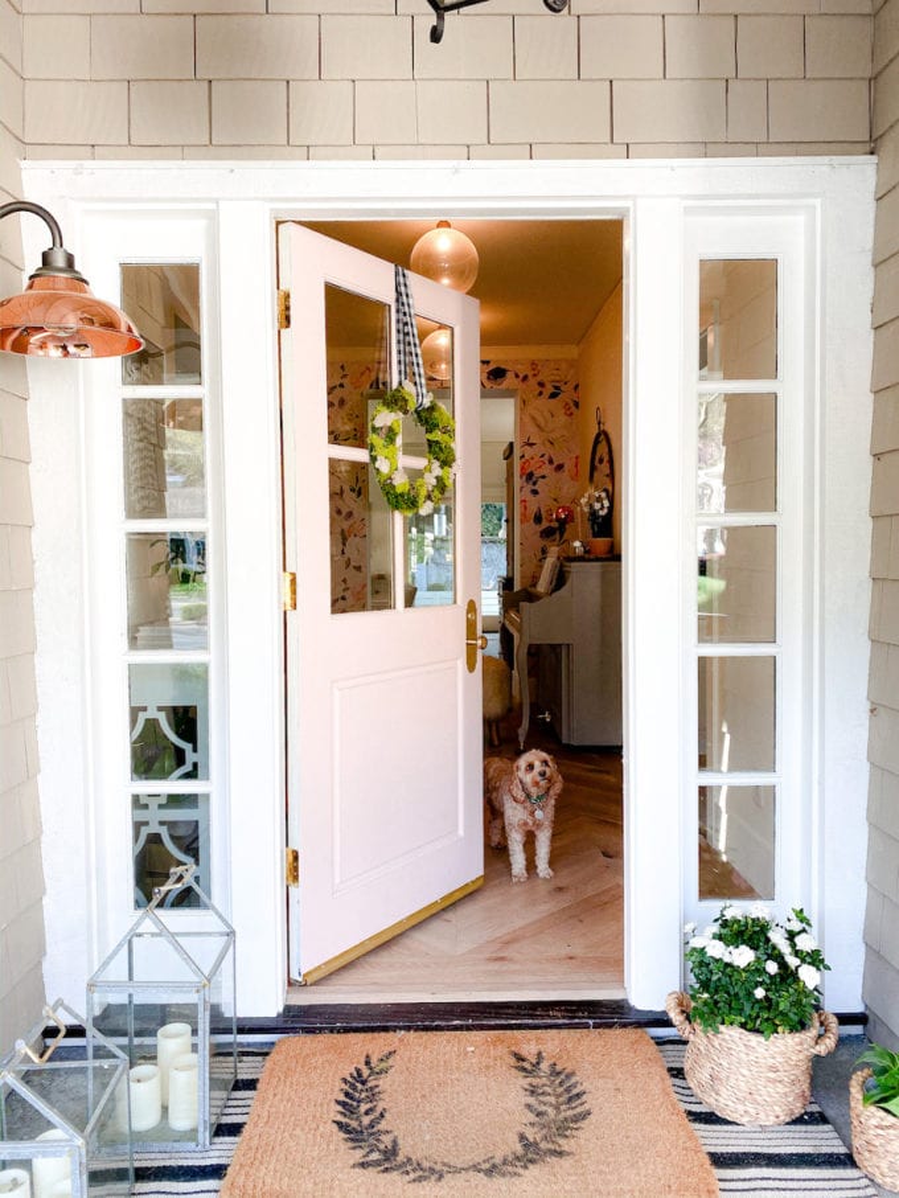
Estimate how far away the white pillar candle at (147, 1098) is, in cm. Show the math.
Opposite edges: (144, 1063), (147, 1131)
Physical size ≈ 14.6 cm
Size in the image = sqrt((147 - 144)^2 + (1131 - 1063)^2) = 68 px
Focal length ≈ 930 px
Depth = focal length * physical size / size in the image = 930 * 14.6 / 68 = 199.7 cm
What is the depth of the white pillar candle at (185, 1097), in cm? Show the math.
Opposite edges: (183, 1053), (183, 1132)
Physical size ≈ 17.1 cm
Size in the image = 1132 - 1053 = 79 px
Depth = focal length * physical size / size in the image = 930 * 17.1 / 79 = 201.3 cm
